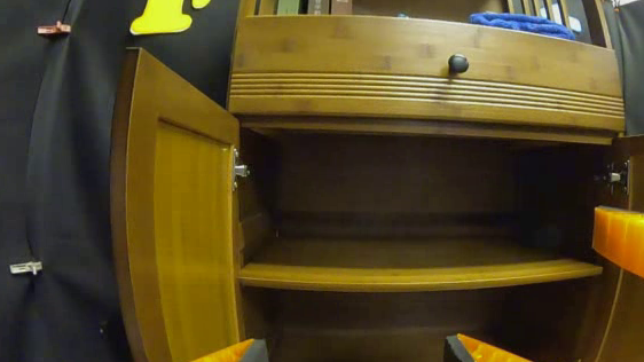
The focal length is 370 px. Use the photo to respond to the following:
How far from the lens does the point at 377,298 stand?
0.79m

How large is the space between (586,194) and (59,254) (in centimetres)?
121.4

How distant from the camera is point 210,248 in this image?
0.34m

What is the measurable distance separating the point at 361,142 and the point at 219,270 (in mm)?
490

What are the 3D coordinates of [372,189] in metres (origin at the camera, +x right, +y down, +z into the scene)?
(0.108, 0.021, 0.772)

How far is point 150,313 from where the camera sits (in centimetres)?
18.4

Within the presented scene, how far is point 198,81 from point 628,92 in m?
1.33

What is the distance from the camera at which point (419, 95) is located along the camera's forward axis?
0.42 metres

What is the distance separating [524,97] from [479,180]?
38.4 cm

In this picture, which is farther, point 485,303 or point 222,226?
point 485,303

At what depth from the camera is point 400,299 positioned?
2.598ft

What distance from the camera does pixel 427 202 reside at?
76.7 centimetres

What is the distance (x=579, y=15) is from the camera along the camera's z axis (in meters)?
0.86

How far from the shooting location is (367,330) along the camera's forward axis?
0.79 meters

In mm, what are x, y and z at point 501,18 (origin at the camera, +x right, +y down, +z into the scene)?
(286, -300, 489)

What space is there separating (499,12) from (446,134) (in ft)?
2.12

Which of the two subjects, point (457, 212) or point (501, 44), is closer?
point (501, 44)

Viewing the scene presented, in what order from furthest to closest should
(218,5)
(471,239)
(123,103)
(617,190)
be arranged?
(218,5) → (471,239) → (617,190) → (123,103)

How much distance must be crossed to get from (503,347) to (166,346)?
2.425 ft

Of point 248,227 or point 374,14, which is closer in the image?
point 248,227

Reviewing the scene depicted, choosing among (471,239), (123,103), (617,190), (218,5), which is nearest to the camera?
(123,103)

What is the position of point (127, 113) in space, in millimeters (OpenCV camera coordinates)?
(-98, -37, 163)

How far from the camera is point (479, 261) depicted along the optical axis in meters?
0.52
